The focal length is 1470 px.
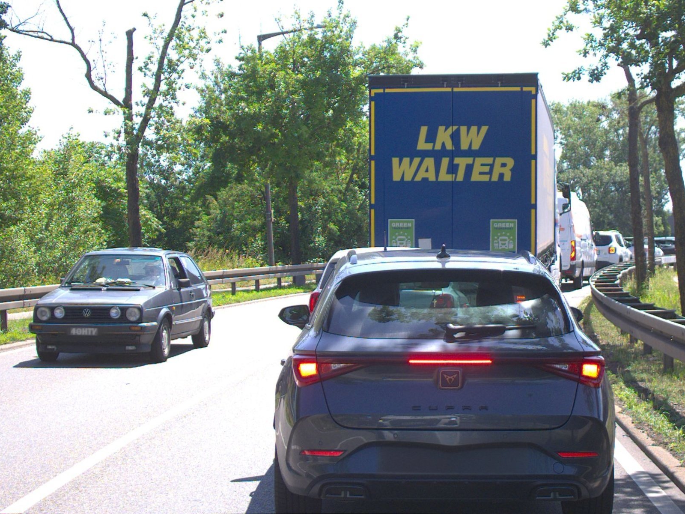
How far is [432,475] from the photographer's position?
664 centimetres

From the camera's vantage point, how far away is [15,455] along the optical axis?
411 inches

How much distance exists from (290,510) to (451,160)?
49.9 feet

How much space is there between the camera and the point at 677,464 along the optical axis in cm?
965

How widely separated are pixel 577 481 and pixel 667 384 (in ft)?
24.0

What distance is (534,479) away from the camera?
21.7 feet

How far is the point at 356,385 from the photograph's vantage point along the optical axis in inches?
265

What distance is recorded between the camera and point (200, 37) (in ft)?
105

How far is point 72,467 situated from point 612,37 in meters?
12.1

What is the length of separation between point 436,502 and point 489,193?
15.7 meters

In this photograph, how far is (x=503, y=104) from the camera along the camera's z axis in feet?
72.5

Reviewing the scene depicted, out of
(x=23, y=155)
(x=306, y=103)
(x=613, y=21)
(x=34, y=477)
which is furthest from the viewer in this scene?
(x=306, y=103)

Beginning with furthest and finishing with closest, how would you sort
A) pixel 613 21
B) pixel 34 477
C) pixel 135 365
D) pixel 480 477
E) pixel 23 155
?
pixel 23 155
pixel 613 21
pixel 135 365
pixel 34 477
pixel 480 477

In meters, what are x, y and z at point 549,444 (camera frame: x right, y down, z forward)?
(0.93, 0.84, 6.62)

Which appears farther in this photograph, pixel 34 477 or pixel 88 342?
pixel 88 342

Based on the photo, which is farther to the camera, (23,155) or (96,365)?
(23,155)

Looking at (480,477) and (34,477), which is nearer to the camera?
(480,477)

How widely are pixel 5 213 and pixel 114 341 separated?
1634 cm

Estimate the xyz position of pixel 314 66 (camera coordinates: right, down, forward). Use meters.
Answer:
(-0.83, -5.70, 44.14)

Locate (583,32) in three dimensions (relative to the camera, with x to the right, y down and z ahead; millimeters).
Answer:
(3208, -2964, 19528)

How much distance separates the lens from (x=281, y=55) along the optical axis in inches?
1696

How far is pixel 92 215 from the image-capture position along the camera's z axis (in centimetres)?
4117

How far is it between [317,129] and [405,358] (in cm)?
3545
